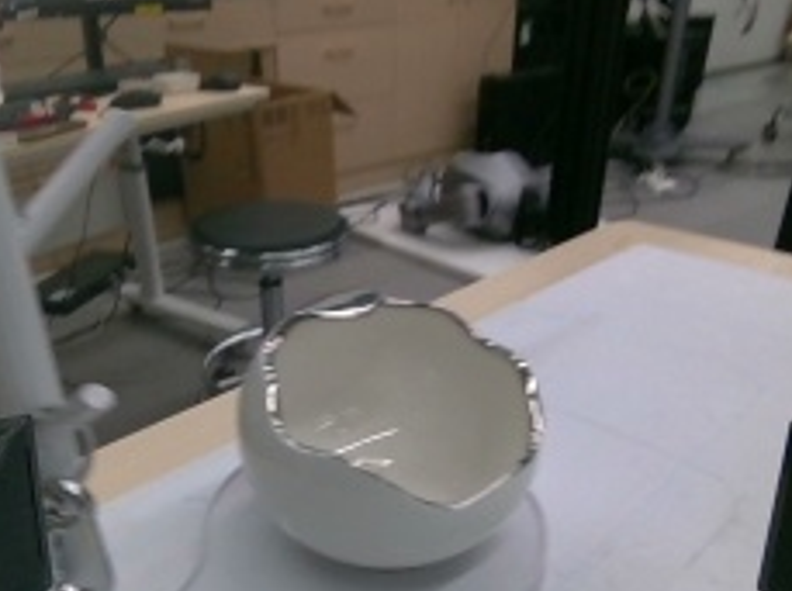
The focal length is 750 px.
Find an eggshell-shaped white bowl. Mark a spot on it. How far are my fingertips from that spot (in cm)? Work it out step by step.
Where the fingertips would meet: pixel (392, 457), depth ≈ 11.4 cm
Eggshell-shaped white bowl: pixel (392, 409), depth ≈ 38.8 cm
Forward = object depth - fingertip depth = 38.8 - 11.4 = 27.4 cm
Right of the fingertips ≈ 2.3 cm
Down from the fingertips ≈ -0.7 cm
Straight-line distance = √(forward² + right² + down²) = √(27.4² + 2.3² + (-0.7)²) = 27.5 cm
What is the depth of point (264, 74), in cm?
266.8
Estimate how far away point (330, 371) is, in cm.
36.4
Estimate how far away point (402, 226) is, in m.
2.731
